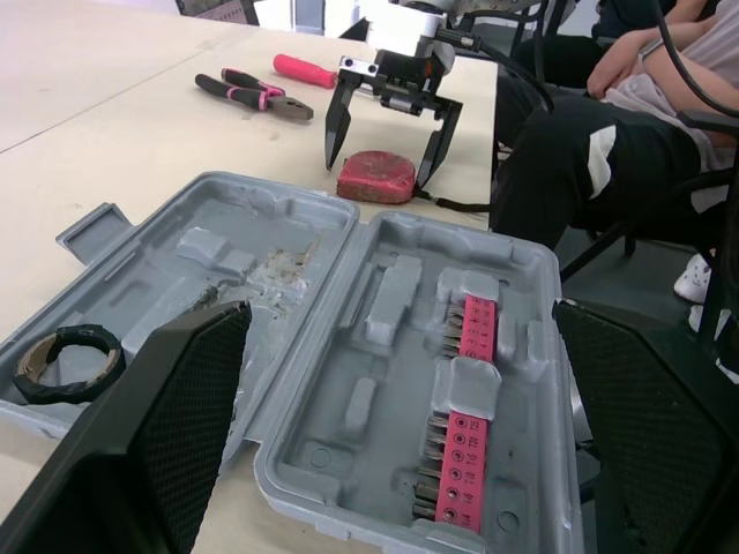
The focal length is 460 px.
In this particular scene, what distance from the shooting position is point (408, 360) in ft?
0.74

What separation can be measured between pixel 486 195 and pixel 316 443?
0.26 metres

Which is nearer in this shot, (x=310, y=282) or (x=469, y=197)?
(x=310, y=282)

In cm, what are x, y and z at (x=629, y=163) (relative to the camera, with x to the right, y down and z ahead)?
(46.1, -20.3, 79.0)

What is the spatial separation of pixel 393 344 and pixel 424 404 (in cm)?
3.6

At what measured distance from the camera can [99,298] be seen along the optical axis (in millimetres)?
238

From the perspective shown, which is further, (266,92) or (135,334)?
(266,92)

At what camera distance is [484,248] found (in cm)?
29.1

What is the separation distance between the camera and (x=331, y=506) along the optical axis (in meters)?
0.16

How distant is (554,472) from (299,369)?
4.52 inches

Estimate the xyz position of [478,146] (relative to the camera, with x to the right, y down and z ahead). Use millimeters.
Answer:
(109, -131, 447)

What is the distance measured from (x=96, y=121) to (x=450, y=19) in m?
0.33

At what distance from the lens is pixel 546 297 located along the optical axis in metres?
0.26

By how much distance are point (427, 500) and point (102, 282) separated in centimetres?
19.7

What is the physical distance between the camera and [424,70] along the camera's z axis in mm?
327

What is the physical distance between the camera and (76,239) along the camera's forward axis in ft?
0.79

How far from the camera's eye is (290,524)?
0.565 feet

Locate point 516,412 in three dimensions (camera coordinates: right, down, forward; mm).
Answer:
(68, 61, 207)

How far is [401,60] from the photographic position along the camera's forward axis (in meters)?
0.32

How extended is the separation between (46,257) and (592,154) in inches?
31.40

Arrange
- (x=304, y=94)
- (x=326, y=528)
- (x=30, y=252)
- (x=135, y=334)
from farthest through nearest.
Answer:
(x=304, y=94)
(x=30, y=252)
(x=135, y=334)
(x=326, y=528)

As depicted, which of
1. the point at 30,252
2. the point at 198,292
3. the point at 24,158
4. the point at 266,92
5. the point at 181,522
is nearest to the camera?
the point at 181,522

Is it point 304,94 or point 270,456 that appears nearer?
point 270,456
